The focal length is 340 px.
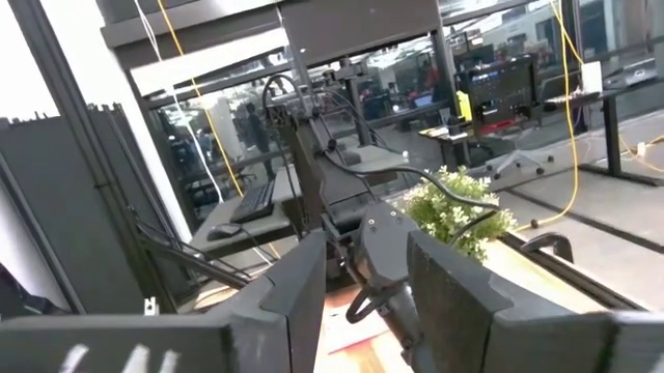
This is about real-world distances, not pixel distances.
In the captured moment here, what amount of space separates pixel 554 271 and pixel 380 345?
0.323 meters

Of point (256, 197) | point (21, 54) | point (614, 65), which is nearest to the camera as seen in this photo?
point (256, 197)

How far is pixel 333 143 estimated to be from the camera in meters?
0.431

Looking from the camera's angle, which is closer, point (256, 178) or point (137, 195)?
point (137, 195)

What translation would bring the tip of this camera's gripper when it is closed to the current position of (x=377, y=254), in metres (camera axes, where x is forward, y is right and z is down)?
(0.225, 0.028, 0.050)

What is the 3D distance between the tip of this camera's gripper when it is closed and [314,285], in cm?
3.4

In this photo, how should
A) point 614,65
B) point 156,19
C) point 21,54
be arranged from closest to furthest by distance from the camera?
1. point 614,65
2. point 21,54
3. point 156,19

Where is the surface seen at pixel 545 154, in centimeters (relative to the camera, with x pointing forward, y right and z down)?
(352.2, 218.1, -32.8)

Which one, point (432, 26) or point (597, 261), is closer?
point (597, 261)

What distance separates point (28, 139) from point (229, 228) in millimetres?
2552

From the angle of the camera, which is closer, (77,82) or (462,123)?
(77,82)

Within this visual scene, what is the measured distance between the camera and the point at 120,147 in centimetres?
300.9

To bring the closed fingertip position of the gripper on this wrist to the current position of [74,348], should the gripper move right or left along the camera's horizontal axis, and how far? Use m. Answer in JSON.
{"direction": "left", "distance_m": 0.038}

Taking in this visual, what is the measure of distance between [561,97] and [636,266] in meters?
1.179

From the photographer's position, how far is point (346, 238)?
1.244 ft

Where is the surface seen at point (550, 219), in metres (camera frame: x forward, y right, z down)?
(2.401, 1.525, 0.240)

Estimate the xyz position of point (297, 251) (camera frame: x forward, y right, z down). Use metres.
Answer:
(0.087, -0.011, 0.017)

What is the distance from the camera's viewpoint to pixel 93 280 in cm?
261.8

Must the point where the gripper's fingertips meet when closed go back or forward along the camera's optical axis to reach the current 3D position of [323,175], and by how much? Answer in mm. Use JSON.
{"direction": "forward", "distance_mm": 307}

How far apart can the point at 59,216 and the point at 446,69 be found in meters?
3.746

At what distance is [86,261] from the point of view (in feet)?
8.582

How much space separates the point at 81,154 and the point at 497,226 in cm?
73.3

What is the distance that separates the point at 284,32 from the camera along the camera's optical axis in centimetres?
345.1

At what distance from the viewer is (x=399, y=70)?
3.587 metres

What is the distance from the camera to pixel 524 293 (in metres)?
0.065

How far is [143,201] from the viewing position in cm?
301.2

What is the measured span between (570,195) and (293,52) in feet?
9.383
